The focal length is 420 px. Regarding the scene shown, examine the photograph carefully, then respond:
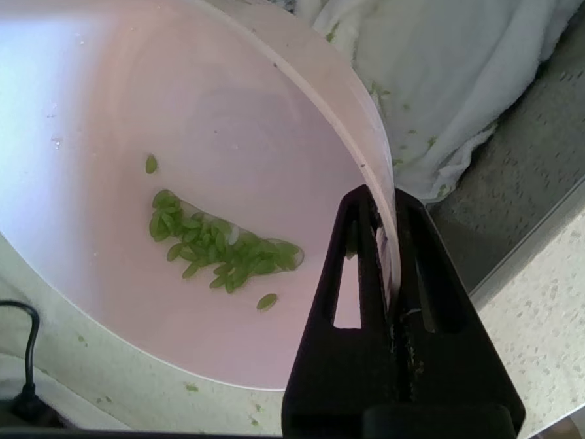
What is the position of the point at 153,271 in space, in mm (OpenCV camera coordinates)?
(-57, 22, 185)

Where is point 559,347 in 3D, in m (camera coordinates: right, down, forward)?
(0.157, 0.075, 0.230)

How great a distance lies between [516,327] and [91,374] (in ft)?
1.536

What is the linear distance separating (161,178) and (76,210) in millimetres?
34

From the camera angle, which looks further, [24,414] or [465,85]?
[24,414]

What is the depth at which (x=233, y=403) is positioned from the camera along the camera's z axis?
1.374 feet

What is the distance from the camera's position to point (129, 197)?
18.3cm

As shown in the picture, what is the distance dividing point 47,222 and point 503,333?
0.241m

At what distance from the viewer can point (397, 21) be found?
1.235ft

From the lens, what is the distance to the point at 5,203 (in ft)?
0.532

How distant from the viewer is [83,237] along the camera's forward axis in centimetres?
17.8

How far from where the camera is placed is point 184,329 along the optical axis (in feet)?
0.585

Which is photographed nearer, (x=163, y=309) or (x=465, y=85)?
(x=163, y=309)

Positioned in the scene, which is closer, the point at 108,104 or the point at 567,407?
the point at 108,104

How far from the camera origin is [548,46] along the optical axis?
1.086ft

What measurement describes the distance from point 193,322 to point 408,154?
0.312 m

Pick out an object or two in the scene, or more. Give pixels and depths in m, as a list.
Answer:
- white bowl (84, 114): 0.166 m

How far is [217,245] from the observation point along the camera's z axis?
18.5 centimetres
